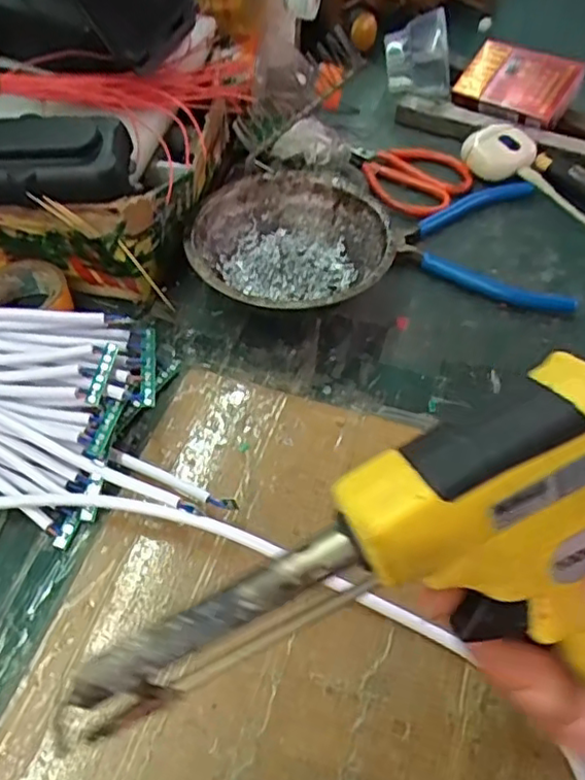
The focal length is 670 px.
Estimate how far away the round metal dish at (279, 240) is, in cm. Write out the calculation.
Edges: (184, 240), (397, 240)
True size ≈ 13.5 cm
Apparent size = 397 − 184 = 213 px
Depth = focal length × true size ÷ apparent size = 670 × 13.5 ÷ 213 = 42.5 cm
